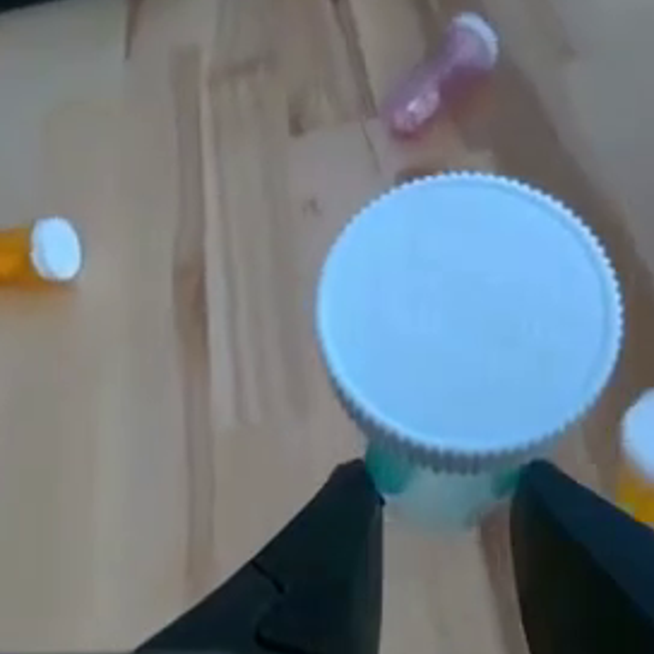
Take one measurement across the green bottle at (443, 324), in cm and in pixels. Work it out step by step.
Real size ≈ 2.7 cm
Edge pixels: (342, 231), (561, 433)
Apparent size = √((561 - 342)² + (433 - 231)²) = 298 px
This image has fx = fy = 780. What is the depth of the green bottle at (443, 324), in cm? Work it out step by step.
Depth = focal length · real size / apparent size = 780 · 2.7 / 298 = 7.1 cm
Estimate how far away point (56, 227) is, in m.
0.335
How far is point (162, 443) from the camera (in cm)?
29.0
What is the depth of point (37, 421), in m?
0.305
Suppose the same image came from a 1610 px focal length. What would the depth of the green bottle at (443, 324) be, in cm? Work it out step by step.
Depth = focal length · real size / apparent size = 1610 · 2.7 / 298 = 14.6 cm
